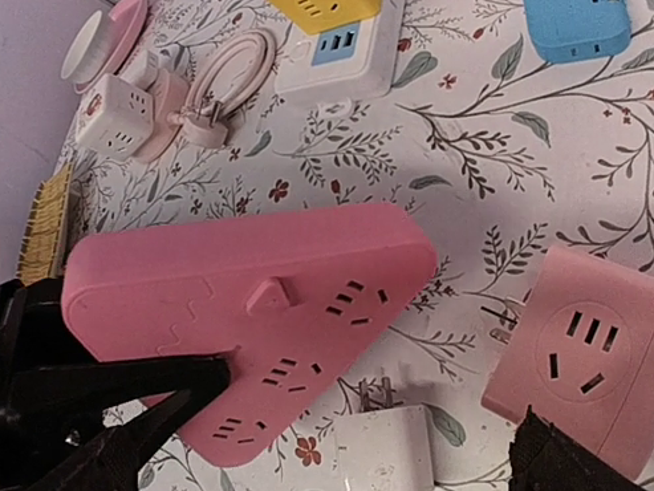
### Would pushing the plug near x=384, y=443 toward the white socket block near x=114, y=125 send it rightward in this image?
no

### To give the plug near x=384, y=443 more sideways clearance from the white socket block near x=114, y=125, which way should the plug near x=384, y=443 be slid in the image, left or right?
right

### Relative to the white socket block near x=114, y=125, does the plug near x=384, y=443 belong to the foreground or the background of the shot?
the foreground

